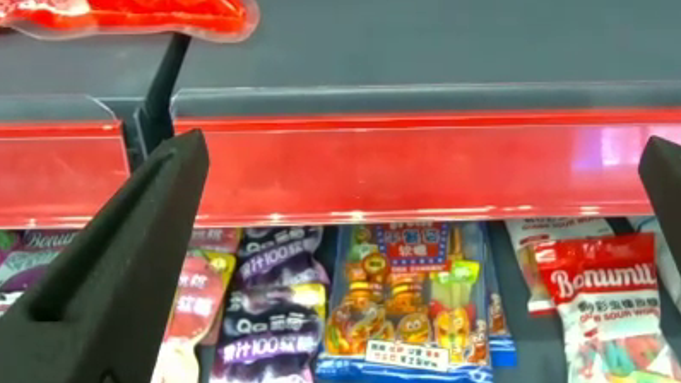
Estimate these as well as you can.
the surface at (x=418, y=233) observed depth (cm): 50.6
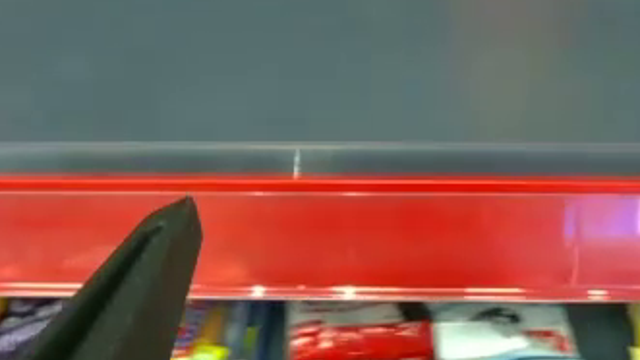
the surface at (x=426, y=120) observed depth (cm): 18.0
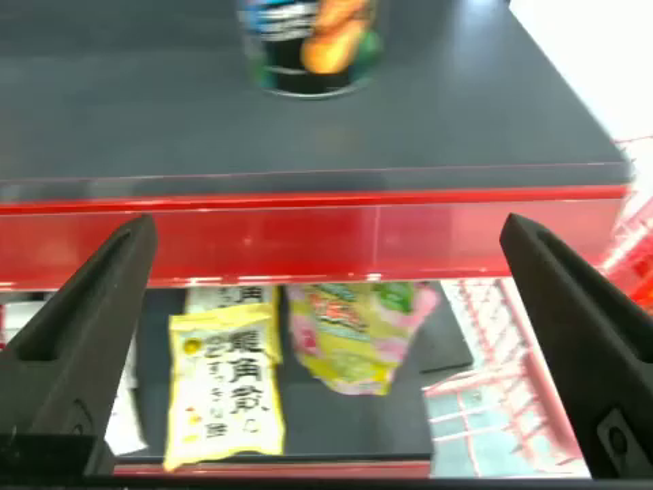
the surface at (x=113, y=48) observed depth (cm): 24.9
